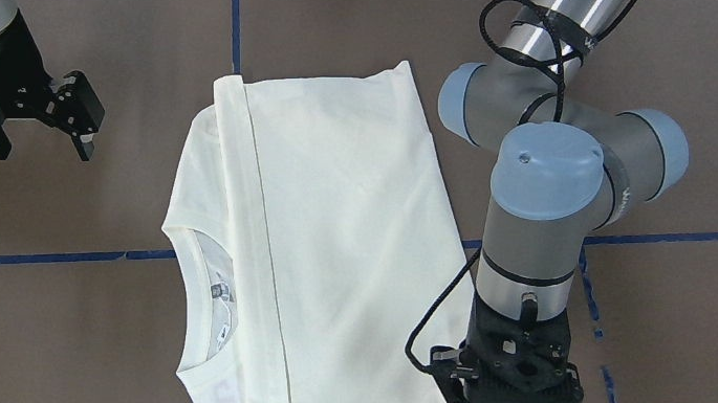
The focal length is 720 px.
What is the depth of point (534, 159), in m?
0.52
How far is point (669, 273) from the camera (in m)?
0.85
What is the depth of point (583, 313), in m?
0.82
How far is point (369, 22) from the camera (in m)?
0.97
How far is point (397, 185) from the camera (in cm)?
86.2
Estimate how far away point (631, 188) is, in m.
0.57
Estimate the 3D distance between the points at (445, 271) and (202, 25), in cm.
44.7
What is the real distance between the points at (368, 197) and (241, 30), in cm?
28.8
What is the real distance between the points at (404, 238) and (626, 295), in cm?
26.6
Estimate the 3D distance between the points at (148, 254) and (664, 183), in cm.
53.0
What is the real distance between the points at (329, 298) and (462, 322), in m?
0.15
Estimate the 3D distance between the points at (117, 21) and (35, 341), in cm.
42.2
